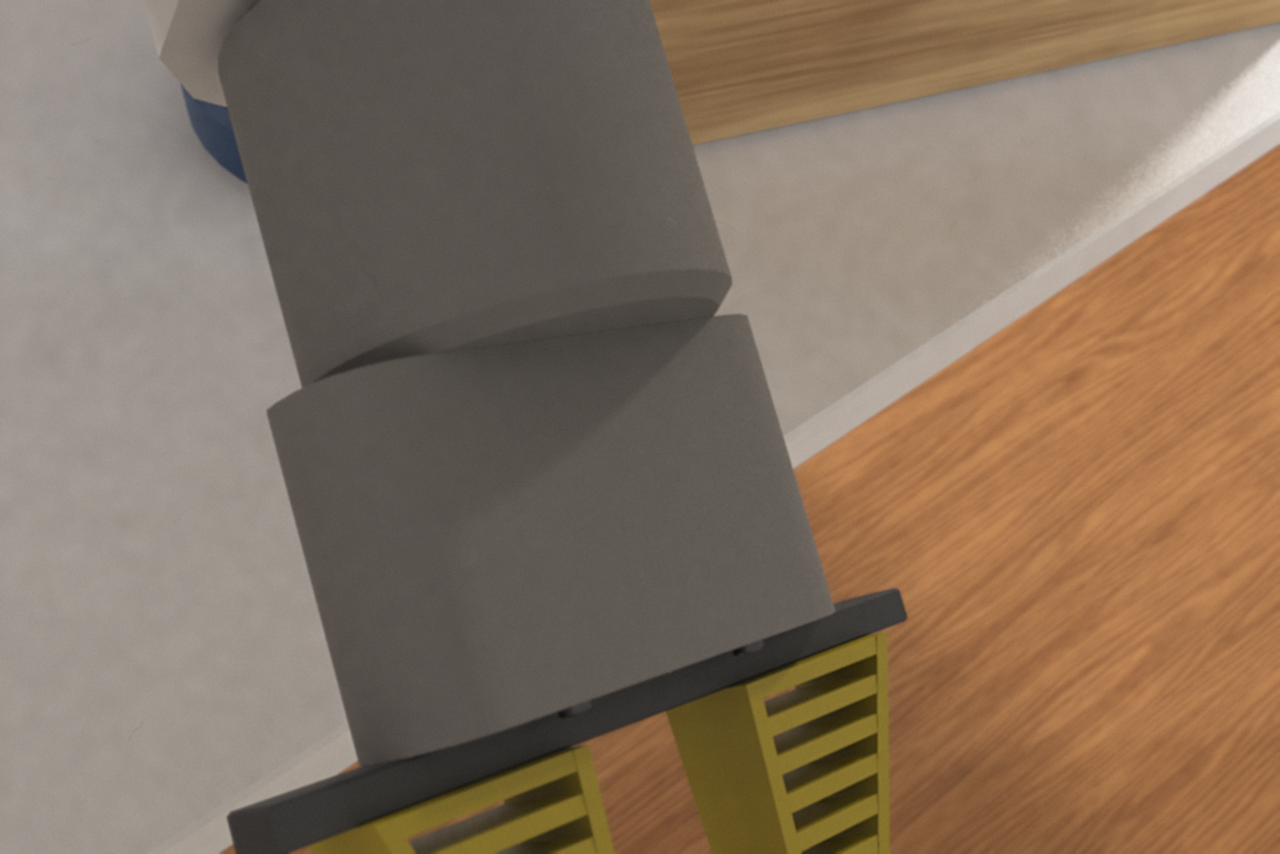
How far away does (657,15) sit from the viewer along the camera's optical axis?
54.5cm

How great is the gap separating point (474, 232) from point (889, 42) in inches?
17.50

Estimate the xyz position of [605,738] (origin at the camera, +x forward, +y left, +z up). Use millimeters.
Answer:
(1223, 28, -256)

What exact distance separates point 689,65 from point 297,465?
407mm

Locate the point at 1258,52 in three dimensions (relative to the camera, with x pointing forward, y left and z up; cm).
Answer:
(67.0, -27.8, 16.9)

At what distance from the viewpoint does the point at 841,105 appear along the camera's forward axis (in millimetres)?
621

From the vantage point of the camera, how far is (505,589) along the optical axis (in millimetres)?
193

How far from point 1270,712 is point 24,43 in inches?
43.76

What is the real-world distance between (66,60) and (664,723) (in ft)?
2.557

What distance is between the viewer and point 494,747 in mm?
196

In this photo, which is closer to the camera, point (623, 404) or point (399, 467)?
point (399, 467)

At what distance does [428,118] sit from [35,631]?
342mm

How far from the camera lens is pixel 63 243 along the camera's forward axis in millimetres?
562

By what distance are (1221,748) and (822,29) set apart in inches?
35.57

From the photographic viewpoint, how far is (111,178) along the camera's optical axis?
1.907 feet

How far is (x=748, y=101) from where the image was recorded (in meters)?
0.600

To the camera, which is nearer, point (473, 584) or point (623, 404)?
point (473, 584)

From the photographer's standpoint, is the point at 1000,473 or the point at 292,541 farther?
the point at 1000,473

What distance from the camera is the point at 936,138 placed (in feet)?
2.053

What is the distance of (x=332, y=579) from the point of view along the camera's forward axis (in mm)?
194

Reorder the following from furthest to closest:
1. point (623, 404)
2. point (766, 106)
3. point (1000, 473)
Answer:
point (1000, 473), point (766, 106), point (623, 404)

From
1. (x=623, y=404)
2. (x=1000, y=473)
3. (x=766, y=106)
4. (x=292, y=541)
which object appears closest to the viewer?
(x=623, y=404)

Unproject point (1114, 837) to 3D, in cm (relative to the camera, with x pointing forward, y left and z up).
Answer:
(120.7, -38.5, -33.3)
